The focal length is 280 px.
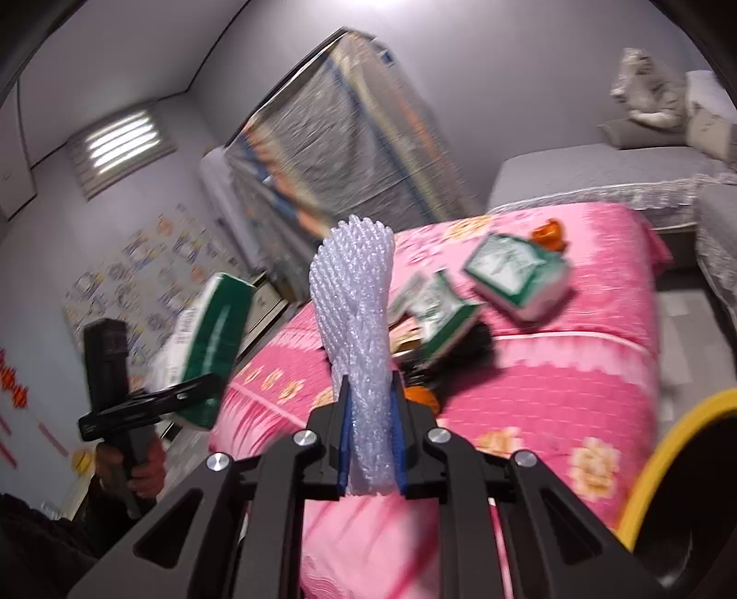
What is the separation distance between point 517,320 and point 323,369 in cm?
30.3

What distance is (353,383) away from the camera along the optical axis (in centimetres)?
10.4

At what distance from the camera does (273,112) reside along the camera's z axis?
1482 millimetres

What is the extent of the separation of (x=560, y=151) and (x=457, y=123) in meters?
0.714

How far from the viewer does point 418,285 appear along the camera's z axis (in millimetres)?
428

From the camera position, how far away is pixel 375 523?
0.194m

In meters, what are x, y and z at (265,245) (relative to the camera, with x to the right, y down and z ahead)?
(-0.948, -0.620, 2.416)

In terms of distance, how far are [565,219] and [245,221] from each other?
257.9cm

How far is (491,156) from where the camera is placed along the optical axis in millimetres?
1587

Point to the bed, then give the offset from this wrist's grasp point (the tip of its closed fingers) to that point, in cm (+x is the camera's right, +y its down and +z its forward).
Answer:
[576, 369], offset (19.2, 1.5, 7.9)

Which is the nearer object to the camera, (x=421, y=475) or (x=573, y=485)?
(x=421, y=475)

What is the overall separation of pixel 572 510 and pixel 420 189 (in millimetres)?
1628

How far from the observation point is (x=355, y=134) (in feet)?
4.605

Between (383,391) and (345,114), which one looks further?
(345,114)

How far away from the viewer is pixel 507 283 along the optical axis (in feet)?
0.991

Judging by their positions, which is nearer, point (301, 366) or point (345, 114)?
point (301, 366)

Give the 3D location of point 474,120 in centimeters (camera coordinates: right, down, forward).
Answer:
(70.2, -127.9, 146.4)

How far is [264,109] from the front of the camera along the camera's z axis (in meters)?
1.484
